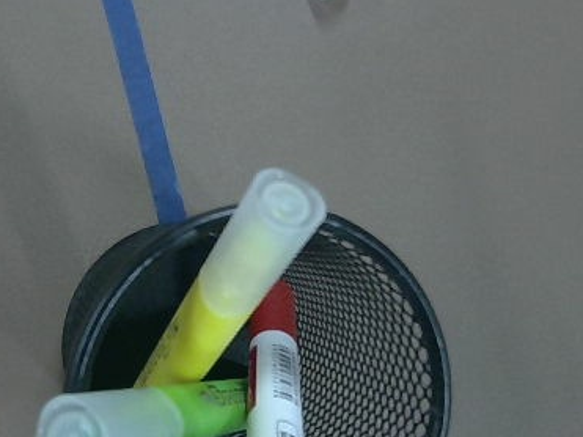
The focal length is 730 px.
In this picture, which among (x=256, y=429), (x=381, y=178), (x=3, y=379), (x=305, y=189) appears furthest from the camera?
(x=381, y=178)

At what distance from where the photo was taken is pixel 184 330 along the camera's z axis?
0.177m

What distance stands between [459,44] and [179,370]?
17.7 cm

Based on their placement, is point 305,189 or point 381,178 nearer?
point 305,189

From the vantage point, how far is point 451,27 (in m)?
0.290

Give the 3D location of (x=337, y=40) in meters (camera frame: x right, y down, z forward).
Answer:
(0.017, -0.066, 0.273)

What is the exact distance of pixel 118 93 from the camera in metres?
0.244

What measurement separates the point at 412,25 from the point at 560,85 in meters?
0.069

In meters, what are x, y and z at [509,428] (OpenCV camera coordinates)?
(0.086, 0.083, 0.295)

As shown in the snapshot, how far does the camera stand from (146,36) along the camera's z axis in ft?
0.814

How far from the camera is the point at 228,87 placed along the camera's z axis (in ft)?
0.846

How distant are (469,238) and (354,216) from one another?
0.049m

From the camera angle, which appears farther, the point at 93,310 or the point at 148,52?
the point at 148,52

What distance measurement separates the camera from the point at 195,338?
0.577 ft

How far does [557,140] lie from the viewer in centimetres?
30.5

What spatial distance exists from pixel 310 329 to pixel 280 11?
0.378 ft

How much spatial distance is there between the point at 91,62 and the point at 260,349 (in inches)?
4.55

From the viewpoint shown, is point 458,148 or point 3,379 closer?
point 3,379

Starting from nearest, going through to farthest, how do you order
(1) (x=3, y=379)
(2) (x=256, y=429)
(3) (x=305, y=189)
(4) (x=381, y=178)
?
(3) (x=305, y=189)
(2) (x=256, y=429)
(1) (x=3, y=379)
(4) (x=381, y=178)

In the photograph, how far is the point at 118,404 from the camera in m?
0.140

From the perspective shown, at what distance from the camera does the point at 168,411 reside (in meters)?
0.157

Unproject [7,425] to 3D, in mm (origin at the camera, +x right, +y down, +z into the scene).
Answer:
(-92, 67, 230)

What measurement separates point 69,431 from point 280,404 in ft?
0.195
